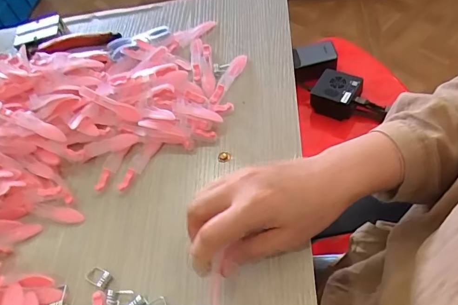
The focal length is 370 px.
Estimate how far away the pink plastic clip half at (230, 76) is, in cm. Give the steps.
Endpoints: (245, 55), (210, 103)
True size ~ 6.4 cm
Apparent size = sqrt((245 - 210)**2 + (103 - 55)**2) = 59 px
Distance from the camera = focal length * true size / apparent size = 370 * 6.4 / 59 = 40.1 cm
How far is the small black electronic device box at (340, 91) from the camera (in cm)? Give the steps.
Endpoints: (310, 91), (355, 105)
True size ~ 9.1 cm
Apparent size = sqrt((355 - 310)**2 + (105 - 91)**2) = 47 px
Distance from the camera = focal length * true size / apparent size = 370 * 9.1 / 47 = 71.6 cm
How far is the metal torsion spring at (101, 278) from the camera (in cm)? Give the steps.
Endpoints: (89, 271), (109, 285)
True size ~ 2.1 cm
Apparent size = sqrt((109 - 89)**2 + (285 - 271)**2) = 24 px
Distance from the camera = focal length * true size / apparent size = 370 * 2.1 / 24 = 32.4 cm
